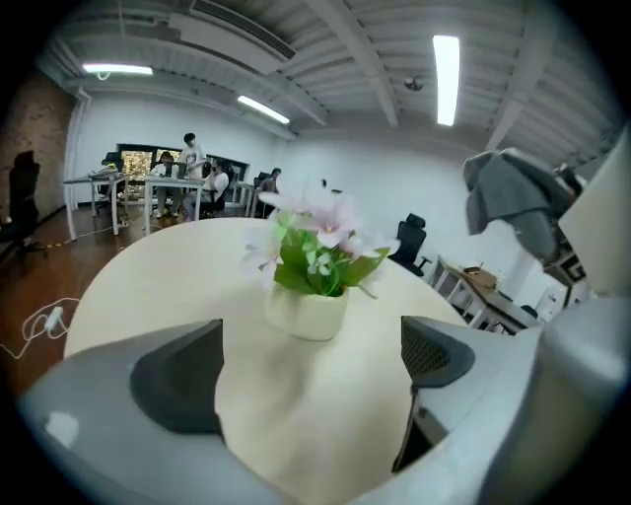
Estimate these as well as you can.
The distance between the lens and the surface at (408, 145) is 2.19 m.
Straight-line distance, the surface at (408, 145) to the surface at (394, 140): 0.29 m.
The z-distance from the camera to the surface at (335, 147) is 3.09 m.
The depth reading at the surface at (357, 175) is 2.91 m.
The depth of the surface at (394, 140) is 2.31 m.
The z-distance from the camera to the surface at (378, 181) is 2.69 m.
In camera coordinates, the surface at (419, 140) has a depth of 2.05 m.
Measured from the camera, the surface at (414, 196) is 2.34 m away.
